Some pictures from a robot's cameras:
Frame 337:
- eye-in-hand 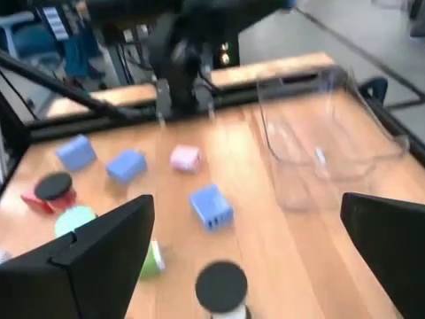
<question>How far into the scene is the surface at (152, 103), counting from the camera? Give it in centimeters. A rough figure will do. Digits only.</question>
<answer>67</answer>
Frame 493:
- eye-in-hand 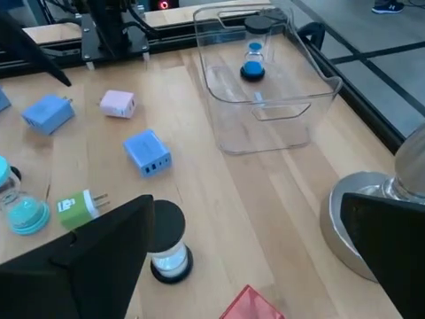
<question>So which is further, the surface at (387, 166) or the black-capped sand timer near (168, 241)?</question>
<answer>surface at (387, 166)</answer>
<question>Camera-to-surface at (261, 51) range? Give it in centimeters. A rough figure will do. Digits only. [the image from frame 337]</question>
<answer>287</answer>
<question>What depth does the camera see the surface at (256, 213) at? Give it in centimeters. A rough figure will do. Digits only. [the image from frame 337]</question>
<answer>43</answer>
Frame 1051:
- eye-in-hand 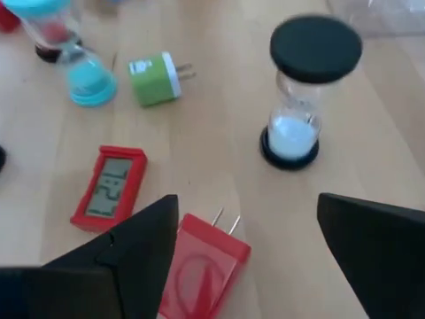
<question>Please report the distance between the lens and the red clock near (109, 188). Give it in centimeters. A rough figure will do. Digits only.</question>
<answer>21</answer>
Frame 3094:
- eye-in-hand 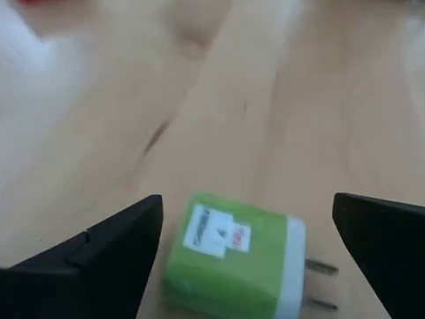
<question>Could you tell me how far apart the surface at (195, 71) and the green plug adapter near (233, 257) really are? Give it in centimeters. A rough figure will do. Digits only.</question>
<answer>13</answer>
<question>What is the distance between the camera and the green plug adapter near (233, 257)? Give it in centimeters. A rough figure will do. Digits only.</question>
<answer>8</answer>
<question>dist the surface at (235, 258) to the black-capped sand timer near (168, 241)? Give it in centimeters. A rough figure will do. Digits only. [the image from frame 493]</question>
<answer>12</answer>
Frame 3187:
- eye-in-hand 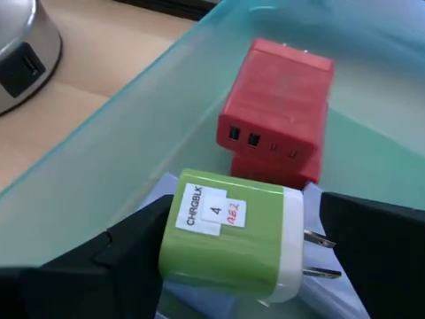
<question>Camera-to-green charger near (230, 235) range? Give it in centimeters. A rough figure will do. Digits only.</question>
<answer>8</answer>
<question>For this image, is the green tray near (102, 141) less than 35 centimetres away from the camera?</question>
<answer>Yes</answer>
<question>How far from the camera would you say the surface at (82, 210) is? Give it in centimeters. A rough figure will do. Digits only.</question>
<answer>16</answer>
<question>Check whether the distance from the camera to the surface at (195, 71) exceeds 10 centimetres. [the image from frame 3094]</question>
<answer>Yes</answer>
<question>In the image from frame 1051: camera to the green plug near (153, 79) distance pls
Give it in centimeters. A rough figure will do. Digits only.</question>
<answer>24</answer>
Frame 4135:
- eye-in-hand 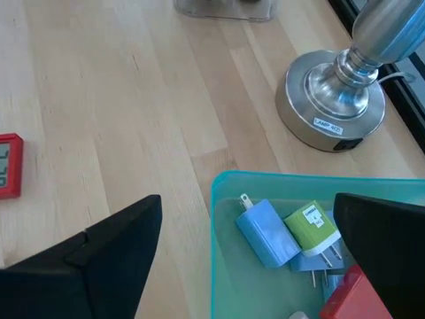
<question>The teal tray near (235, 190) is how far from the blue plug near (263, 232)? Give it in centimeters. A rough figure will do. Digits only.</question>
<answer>5</answer>
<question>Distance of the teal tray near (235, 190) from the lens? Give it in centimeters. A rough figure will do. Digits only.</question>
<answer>29</answer>
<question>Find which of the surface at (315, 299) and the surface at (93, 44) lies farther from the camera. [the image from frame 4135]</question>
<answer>surface at (93, 44)</answer>
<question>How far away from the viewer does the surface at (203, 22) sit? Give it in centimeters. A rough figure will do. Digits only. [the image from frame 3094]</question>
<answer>21</answer>
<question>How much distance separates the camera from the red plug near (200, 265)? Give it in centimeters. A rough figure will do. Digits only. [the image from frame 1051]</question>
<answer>16</answer>
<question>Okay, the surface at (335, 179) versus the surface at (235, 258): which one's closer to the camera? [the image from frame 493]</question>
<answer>surface at (235, 258)</answer>
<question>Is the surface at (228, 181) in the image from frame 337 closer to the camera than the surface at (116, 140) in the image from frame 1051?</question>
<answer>No</answer>
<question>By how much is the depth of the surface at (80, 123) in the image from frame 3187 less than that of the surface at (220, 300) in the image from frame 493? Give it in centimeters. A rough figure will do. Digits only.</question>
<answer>11</answer>
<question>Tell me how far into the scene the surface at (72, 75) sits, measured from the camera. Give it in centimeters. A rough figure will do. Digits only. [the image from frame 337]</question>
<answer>213</answer>
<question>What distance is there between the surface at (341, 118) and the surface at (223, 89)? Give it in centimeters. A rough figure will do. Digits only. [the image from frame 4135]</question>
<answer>14</answer>
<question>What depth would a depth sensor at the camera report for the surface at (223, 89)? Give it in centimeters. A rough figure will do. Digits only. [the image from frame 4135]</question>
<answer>36</answer>
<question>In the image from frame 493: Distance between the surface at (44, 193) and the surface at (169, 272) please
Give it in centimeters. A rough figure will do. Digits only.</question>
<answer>21</answer>
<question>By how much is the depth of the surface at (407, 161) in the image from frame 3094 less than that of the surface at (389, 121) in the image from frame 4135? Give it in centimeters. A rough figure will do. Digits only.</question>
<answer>22</answer>
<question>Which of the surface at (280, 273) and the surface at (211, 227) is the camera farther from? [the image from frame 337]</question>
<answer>surface at (211, 227)</answer>
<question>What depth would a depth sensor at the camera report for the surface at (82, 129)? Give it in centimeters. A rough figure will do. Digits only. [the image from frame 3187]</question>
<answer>18</answer>
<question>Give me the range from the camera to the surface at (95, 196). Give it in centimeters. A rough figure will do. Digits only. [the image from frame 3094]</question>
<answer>12</answer>
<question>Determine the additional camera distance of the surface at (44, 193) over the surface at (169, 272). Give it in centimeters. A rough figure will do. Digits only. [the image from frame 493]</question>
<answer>9</answer>
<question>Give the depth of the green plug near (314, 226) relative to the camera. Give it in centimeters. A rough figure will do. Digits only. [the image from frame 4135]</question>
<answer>24</answer>
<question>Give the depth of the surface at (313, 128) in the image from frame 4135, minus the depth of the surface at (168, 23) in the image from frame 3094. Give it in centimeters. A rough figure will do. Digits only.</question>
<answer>11</answer>
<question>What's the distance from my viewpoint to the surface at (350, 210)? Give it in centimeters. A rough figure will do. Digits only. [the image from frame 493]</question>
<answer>10</answer>
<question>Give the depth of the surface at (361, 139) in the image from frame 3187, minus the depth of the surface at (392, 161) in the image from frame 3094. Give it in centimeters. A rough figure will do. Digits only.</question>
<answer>4</answer>
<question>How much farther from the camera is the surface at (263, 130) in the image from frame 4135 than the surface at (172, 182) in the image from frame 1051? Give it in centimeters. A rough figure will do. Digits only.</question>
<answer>12</answer>
